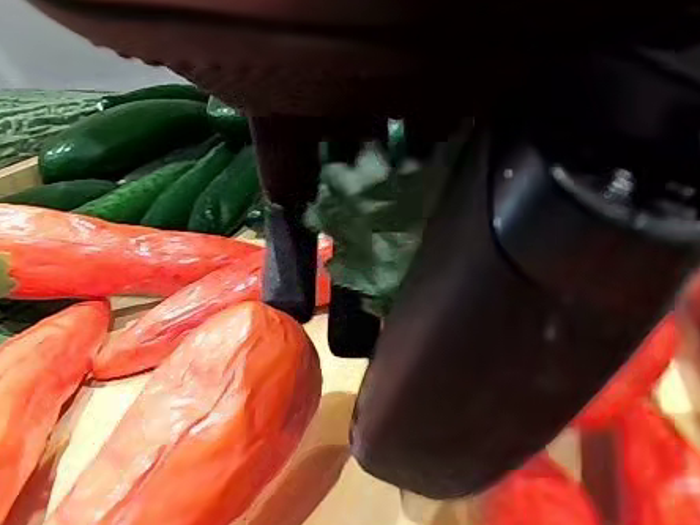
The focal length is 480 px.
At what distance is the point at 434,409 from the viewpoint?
0.075 m

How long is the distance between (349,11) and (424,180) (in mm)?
40

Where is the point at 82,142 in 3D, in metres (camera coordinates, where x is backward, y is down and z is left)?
(-0.329, -0.077, 0.171)

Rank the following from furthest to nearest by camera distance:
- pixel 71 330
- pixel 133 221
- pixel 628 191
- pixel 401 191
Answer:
1. pixel 133 221
2. pixel 71 330
3. pixel 401 191
4. pixel 628 191

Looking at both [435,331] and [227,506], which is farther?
[227,506]

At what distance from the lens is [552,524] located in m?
0.093

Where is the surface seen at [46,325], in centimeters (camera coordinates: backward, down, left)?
(-17.4, 2.1, 10.2)

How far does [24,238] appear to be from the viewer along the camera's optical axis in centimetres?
20.1

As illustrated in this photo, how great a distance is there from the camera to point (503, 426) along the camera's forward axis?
0.072 metres

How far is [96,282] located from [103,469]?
126 mm

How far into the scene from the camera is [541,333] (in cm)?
6.0

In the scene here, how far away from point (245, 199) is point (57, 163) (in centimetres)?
12.4

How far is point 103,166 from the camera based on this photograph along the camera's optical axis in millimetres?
334

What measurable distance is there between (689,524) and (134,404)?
12.4cm

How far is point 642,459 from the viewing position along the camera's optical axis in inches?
4.40

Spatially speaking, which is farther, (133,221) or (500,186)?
(133,221)

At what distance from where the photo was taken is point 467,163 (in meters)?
0.061

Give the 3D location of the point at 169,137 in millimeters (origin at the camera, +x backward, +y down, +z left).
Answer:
(-371, -92, 132)

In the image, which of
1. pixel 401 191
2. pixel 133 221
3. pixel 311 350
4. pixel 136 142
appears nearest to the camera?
pixel 401 191

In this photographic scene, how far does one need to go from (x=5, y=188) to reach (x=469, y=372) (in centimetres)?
33.1

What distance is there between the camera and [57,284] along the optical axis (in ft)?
0.663

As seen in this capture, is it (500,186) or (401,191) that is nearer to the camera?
(500,186)
